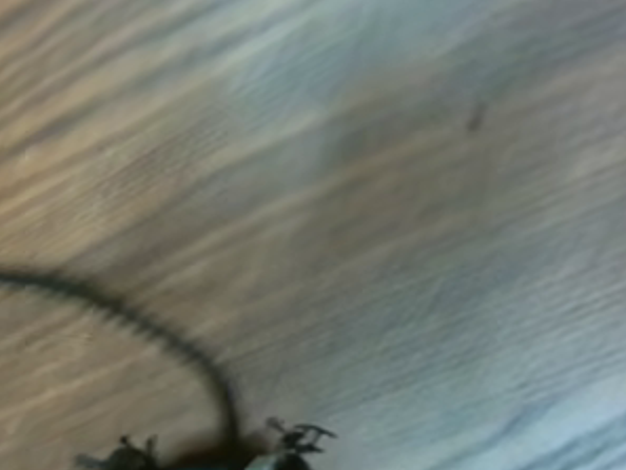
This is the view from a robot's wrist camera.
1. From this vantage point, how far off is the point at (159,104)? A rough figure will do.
Around 17 centimeters.
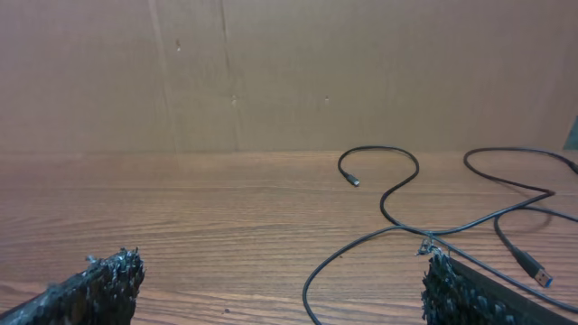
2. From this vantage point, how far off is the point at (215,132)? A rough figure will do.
Around 64 centimeters.
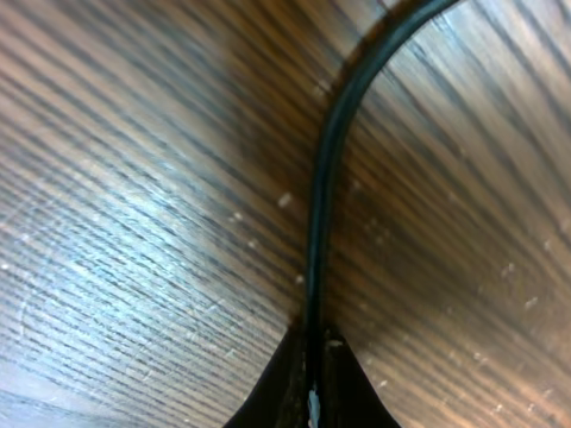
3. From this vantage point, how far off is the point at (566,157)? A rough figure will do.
Around 7 centimeters.
